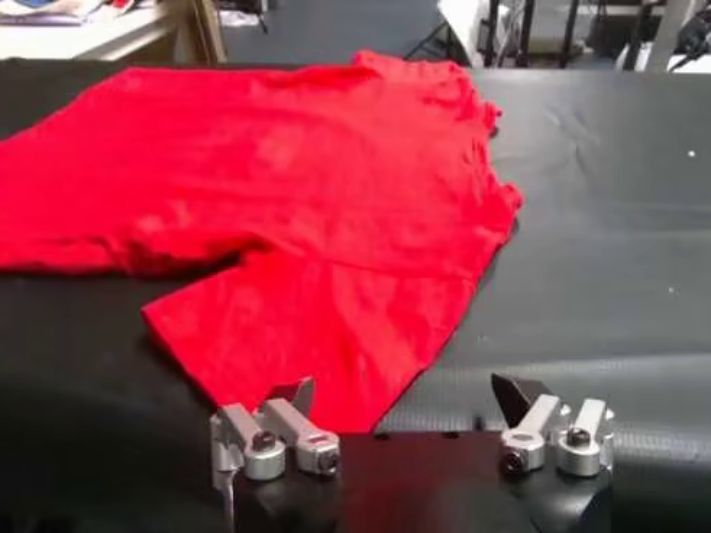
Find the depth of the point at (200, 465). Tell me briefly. I'd estimate 22.0cm.
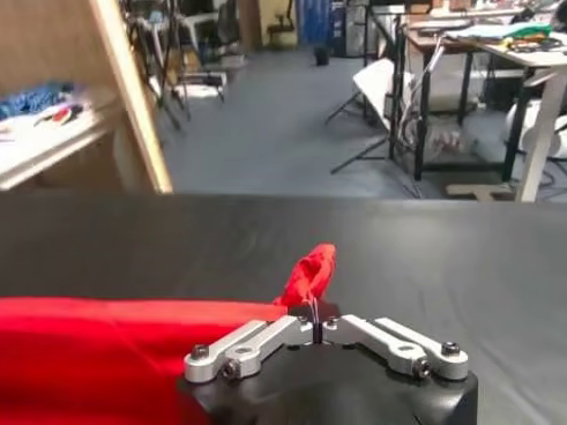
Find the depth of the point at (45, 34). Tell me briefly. I'd estimate 128.4cm.
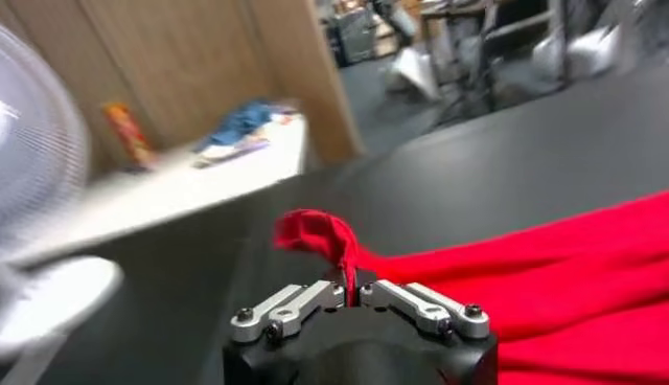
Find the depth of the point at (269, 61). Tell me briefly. I'd estimate 129.2cm.
